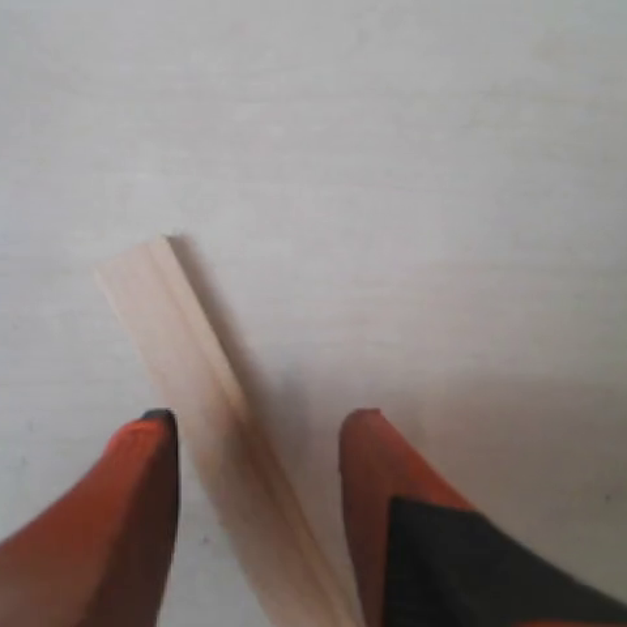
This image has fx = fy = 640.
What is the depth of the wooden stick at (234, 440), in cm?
14.0
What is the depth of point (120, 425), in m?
0.148
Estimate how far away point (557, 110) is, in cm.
15.8
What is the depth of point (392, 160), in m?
0.155
